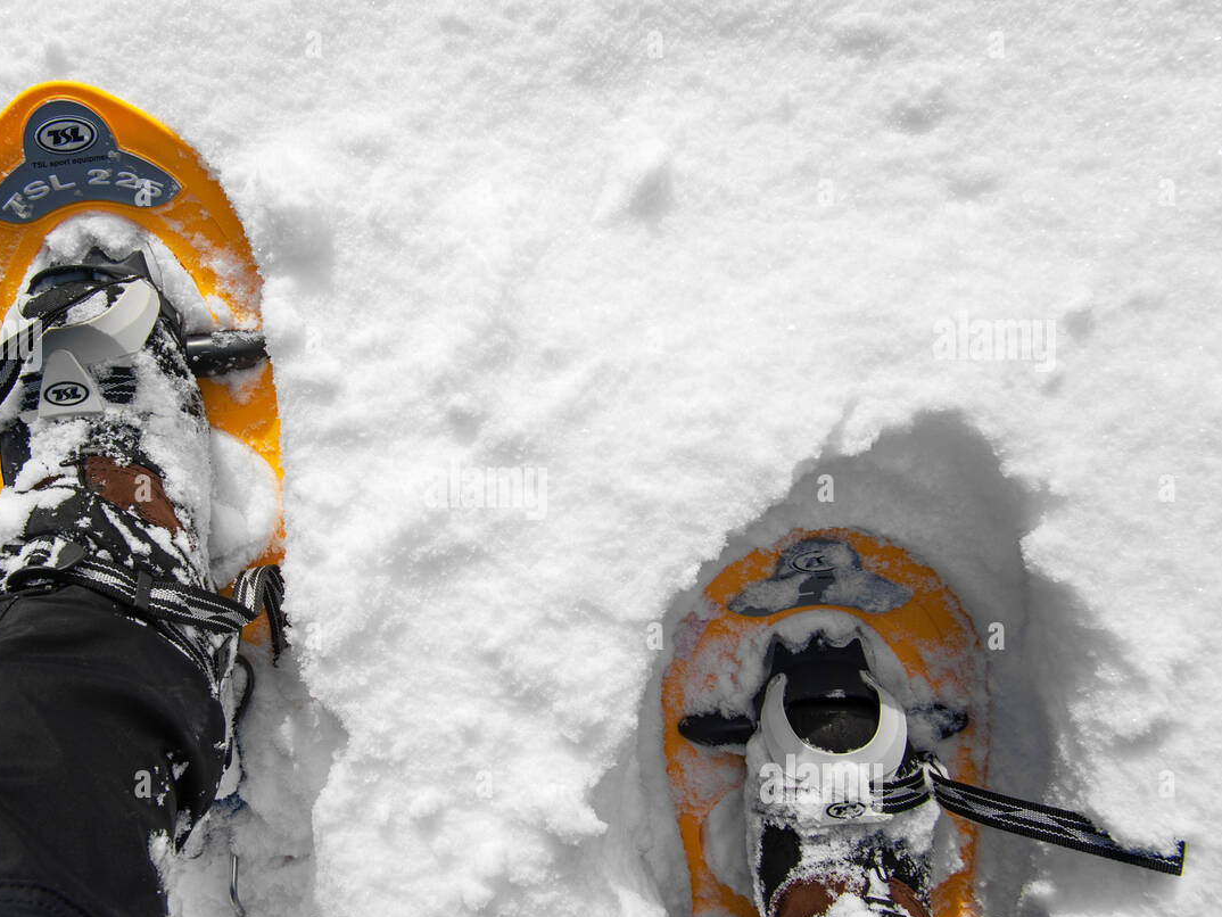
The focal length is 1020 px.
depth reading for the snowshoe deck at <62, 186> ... 0.649 m
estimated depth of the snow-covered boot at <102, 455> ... 0.605 m
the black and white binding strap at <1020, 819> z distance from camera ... 0.567 m
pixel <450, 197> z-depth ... 0.585 m
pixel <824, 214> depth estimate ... 0.564 m
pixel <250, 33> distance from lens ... 0.603 m
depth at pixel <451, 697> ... 0.555 m
